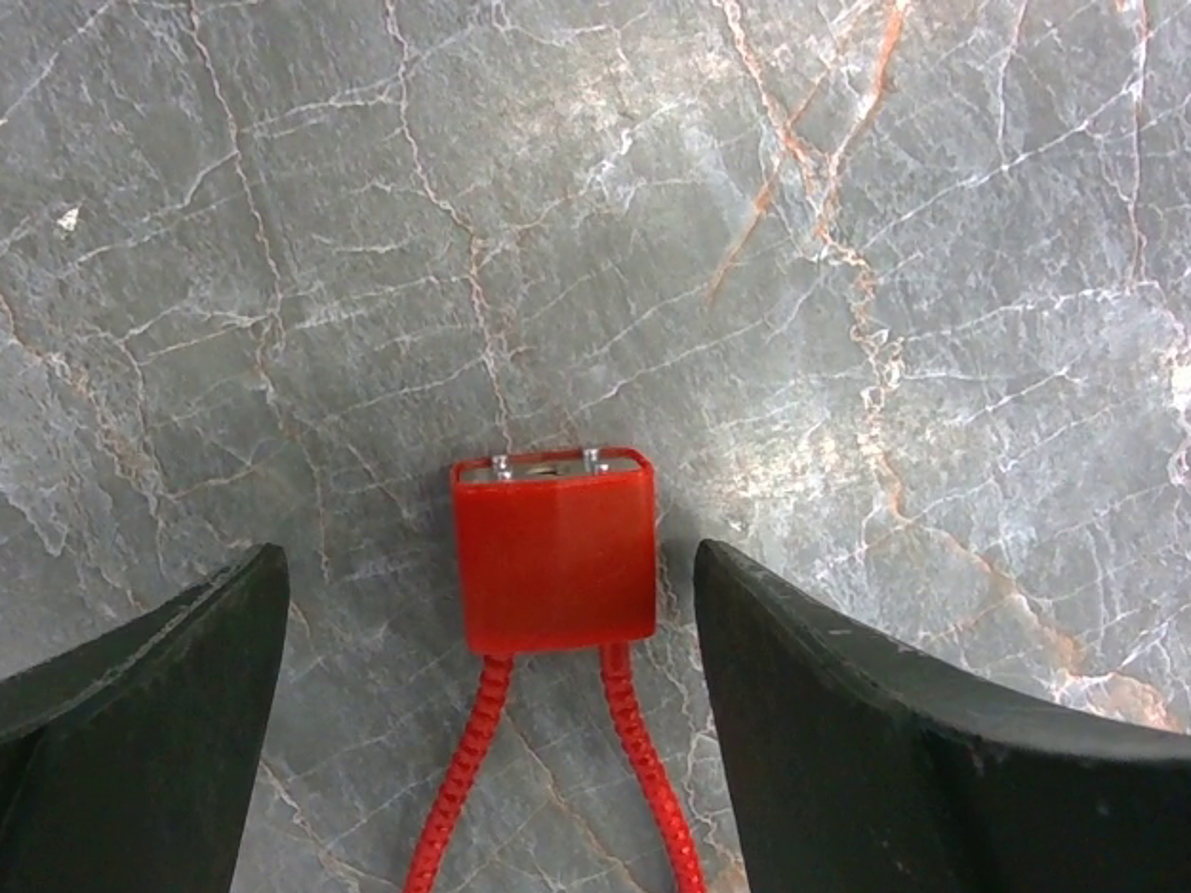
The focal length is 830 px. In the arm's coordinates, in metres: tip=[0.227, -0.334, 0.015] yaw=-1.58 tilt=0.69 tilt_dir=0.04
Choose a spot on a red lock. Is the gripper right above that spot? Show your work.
Red lock: at (549, 509)
Where the gripper would land: (488, 562)
Gap right in the image ≈ 0.011 m
Gap up in the image ≈ 0.013 m
Image right, in the arm's axes = (cos(yaw), sin(yaw)) = (cos(-1.58), sin(-1.58)) = (-0.009, -1.000)
Image up, in the arm's axes = (-sin(yaw), cos(yaw)) = (1.000, -0.009)
Move = gap right × image right + gap up × image up = 0.011 × (-0.009, -1.000) + 0.013 × (1.000, -0.009) = (0.013, -0.011) m
Goal = tip + move = (0.227, -0.334) + (0.013, -0.011) = (0.240, -0.345) m
Distance to move = √(0.013² + (-0.011)²) = 0.017 m
Lined up (within 0.02 m)? 0.017 < 0.02, so yes
